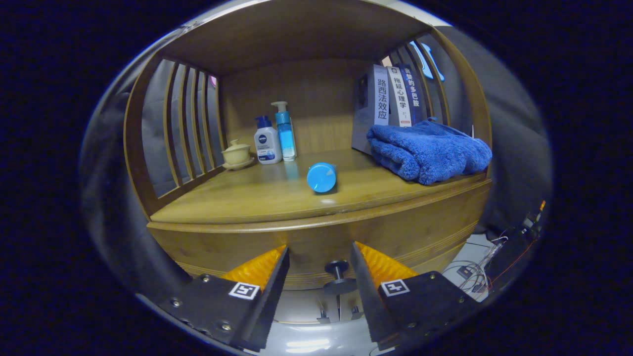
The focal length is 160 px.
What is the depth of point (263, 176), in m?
0.278
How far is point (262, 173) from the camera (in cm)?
30.0
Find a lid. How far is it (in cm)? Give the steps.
Location: (322, 172)
Edge pixels: (306, 177), (335, 177)
Size in pixels = 335 - 306 = 29 px
Physical size ≈ 3.1 cm
Distance from the camera = focal length × physical size / size in pixels = 160 × 3.1 / 29 = 17.1 cm
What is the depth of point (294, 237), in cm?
13.5
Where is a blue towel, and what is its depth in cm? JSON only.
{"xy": [427, 151], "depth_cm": 15.1}
